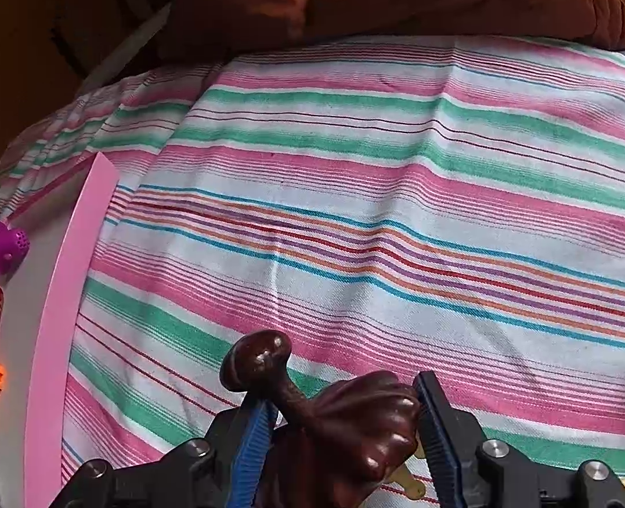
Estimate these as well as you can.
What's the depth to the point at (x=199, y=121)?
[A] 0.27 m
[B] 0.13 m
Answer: [A]
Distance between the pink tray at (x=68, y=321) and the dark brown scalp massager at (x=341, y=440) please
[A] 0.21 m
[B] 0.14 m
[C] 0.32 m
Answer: [A]
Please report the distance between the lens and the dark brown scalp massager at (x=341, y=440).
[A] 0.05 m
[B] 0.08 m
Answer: [B]
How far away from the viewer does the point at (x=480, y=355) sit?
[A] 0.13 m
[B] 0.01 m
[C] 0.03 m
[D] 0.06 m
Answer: [A]
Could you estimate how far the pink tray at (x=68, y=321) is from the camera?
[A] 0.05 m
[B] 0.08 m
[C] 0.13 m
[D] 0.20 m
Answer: [D]
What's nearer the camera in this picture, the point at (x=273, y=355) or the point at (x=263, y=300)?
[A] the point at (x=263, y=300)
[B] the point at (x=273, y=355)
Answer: [B]
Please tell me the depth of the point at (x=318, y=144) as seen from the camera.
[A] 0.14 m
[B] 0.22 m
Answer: [B]
